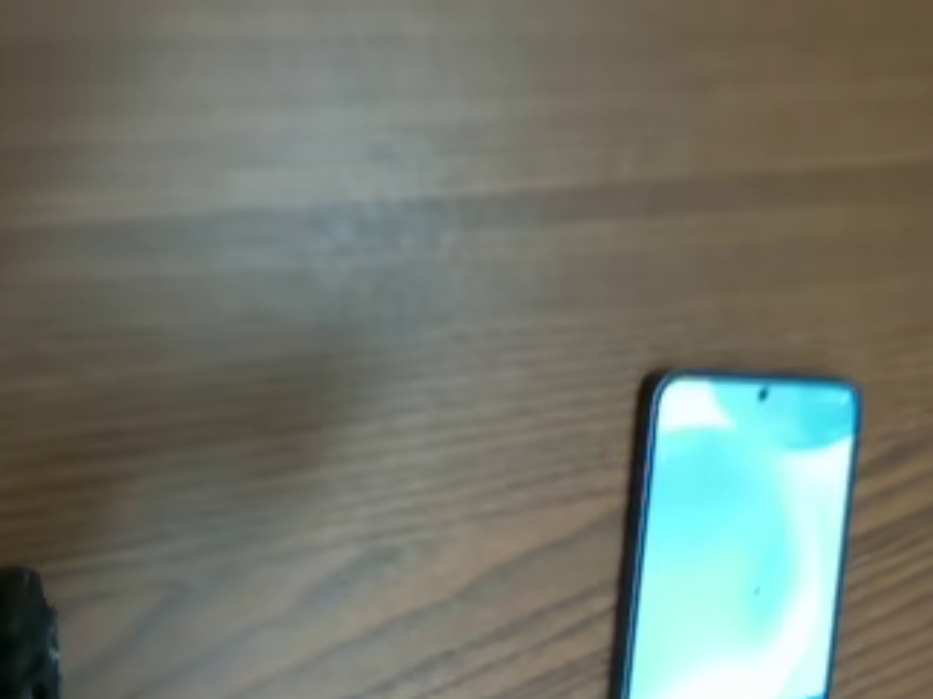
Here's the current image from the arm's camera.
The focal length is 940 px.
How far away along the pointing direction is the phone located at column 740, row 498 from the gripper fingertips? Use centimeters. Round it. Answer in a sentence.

Moving straight along its axis, the tool tip reaches the level of the phone after 15 centimeters.

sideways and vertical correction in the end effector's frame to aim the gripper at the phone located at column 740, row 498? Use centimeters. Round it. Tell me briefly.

You'd move 7 centimeters to the right and 11 centimeters down.

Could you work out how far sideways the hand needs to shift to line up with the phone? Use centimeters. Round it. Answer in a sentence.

Compared with the fingertips, the phone sits off to the side by 7 centimeters to the right.

